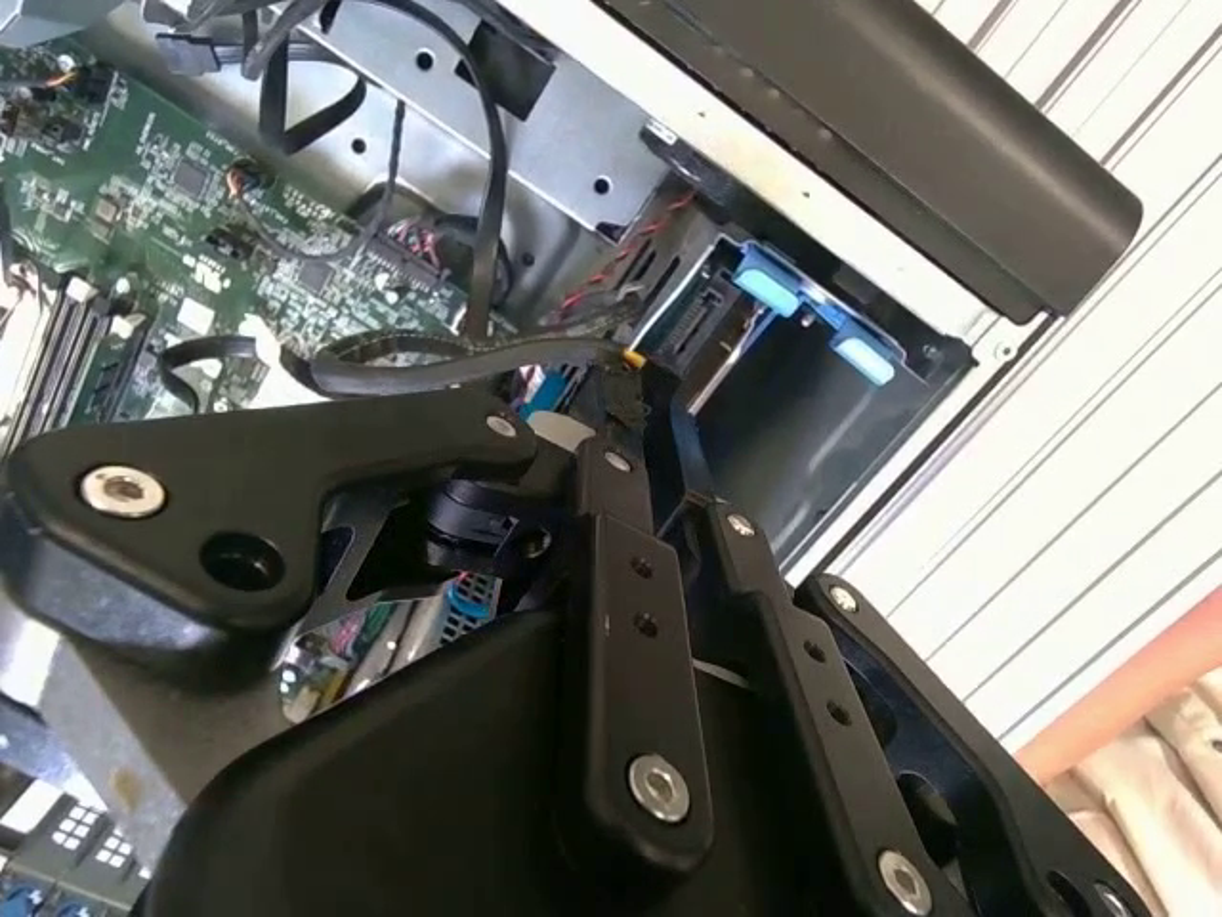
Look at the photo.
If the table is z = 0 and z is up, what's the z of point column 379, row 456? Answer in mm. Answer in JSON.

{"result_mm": 250}

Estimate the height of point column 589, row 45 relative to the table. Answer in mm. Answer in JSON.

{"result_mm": 165}

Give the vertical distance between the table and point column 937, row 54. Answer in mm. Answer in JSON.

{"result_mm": 164}

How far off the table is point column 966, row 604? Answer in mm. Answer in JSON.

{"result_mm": 0}

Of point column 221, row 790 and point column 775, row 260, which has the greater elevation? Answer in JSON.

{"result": "point column 221, row 790"}

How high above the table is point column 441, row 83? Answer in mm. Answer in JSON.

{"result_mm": 93}

